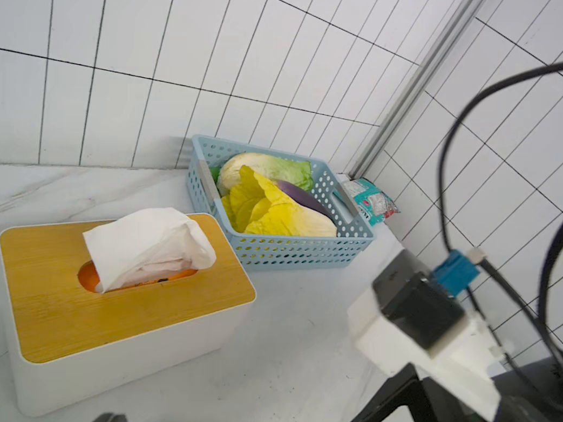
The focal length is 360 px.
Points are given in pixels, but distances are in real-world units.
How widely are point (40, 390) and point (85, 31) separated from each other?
0.385 metres

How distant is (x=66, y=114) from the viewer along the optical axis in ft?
1.690

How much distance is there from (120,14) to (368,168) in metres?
0.691

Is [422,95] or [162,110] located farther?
[422,95]

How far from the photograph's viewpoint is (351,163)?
0.998 metres

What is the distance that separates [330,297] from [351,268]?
108 millimetres

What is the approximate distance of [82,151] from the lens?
0.564 meters

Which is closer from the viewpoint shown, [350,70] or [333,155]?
[350,70]

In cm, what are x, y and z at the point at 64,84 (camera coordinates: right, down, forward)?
(-28.3, -15.5, 49.0)

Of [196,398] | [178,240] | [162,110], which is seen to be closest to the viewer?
[178,240]

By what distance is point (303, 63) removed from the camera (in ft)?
2.225

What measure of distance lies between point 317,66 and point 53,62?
0.434 meters

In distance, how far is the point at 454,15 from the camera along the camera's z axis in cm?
79.5

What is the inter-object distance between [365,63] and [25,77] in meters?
0.594

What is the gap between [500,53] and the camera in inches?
29.07

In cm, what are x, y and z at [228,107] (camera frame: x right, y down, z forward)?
(-9.2, -17.3, 65.6)

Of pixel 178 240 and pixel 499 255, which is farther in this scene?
pixel 499 255

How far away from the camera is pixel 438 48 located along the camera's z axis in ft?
2.700

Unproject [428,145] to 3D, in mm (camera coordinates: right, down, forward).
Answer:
(351, -145, 858)

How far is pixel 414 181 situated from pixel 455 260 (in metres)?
0.785

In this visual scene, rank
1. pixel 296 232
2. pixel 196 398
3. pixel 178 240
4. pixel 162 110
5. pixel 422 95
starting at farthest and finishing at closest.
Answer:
pixel 422 95 > pixel 162 110 > pixel 296 232 > pixel 196 398 > pixel 178 240

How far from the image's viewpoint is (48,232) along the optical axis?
334mm

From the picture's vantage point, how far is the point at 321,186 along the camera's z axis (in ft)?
2.381
